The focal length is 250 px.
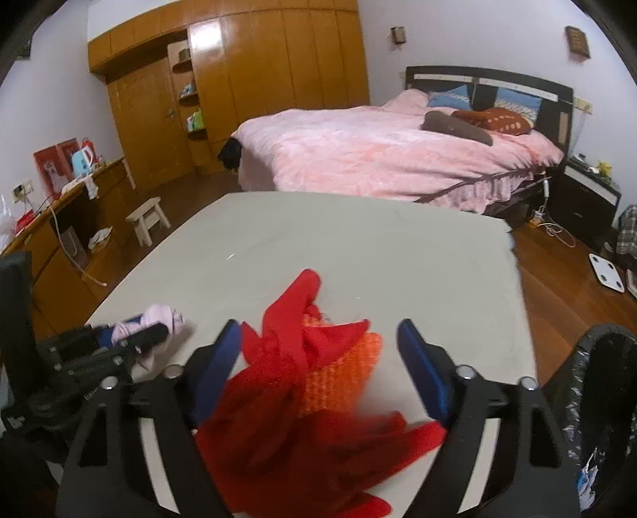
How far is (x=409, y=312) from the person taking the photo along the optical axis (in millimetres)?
216

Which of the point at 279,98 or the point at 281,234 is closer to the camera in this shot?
the point at 281,234

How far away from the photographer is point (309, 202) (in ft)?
1.374

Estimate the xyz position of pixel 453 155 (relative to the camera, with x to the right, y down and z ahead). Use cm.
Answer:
(43.9, -34.6, 65.7)

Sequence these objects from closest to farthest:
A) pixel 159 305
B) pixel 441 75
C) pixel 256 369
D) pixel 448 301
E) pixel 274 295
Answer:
pixel 256 369
pixel 159 305
pixel 448 301
pixel 274 295
pixel 441 75

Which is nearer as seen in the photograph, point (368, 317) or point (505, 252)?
point (368, 317)

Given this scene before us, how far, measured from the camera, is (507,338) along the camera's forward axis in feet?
0.556

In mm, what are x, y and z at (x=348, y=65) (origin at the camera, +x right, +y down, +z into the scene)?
(394, -2664, 2505)

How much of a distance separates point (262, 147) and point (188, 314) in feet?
2.220

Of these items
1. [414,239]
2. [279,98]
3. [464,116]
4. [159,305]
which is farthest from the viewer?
[279,98]

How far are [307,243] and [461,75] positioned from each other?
8.106 feet

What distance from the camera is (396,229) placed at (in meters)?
0.326

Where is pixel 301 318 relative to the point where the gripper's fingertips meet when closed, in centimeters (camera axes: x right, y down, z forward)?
(-1.5, 0.7, 5.3)

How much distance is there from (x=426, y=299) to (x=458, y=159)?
67.1 centimetres

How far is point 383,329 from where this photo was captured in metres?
0.207

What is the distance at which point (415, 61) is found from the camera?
188.7cm

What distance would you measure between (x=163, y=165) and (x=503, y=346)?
3.735 metres

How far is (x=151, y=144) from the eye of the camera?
8.105 ft

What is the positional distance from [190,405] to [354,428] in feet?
0.313

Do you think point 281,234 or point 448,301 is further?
point 281,234

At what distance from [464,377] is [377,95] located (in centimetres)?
364.8

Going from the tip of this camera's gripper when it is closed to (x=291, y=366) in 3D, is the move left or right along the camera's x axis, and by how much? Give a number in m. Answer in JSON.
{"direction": "left", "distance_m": 0.021}

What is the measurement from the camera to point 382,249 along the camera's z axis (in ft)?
0.971

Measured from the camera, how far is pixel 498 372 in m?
0.148

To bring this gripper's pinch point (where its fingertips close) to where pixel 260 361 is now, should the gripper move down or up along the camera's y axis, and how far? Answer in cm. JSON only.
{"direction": "down", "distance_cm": 3.6}

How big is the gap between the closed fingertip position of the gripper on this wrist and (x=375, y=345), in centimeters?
6.3

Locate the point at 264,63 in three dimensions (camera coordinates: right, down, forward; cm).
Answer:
(-65.0, -236.0, 213.9)
